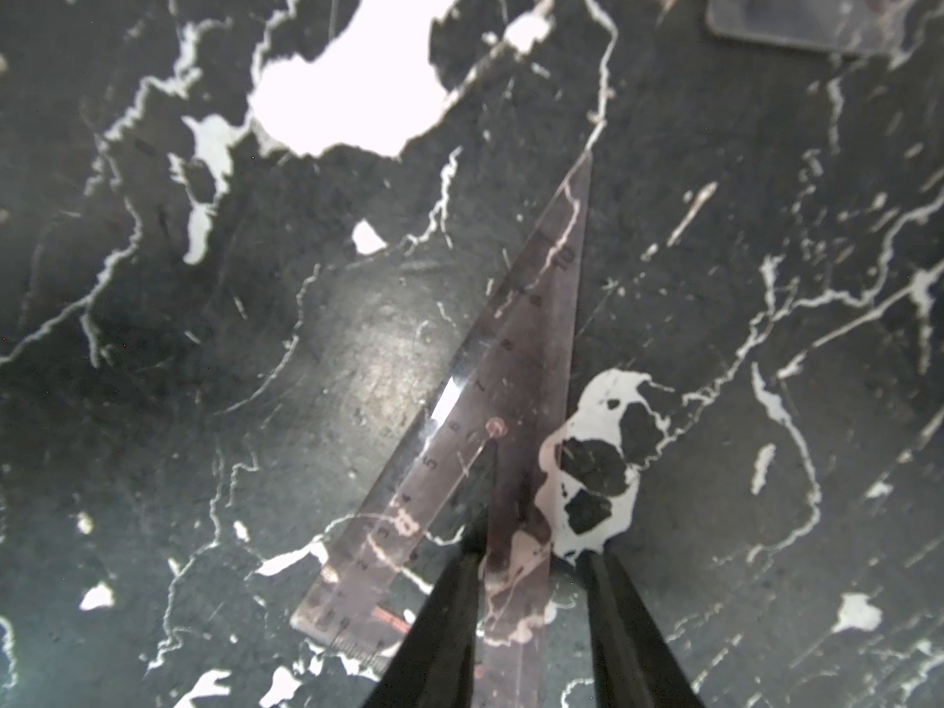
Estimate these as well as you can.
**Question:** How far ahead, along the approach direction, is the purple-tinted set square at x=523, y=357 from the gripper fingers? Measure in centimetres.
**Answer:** 1.2 centimetres forward.

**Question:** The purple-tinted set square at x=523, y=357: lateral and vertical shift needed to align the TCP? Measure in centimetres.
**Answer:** Approximately 0.3 centimetres to the left and 4.6 centimetres up.

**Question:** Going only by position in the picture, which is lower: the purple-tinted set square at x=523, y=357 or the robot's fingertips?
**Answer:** The robot's fingertips are lower in the picture.

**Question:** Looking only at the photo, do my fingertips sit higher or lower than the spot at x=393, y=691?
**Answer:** The fingertips are higher in the photo.

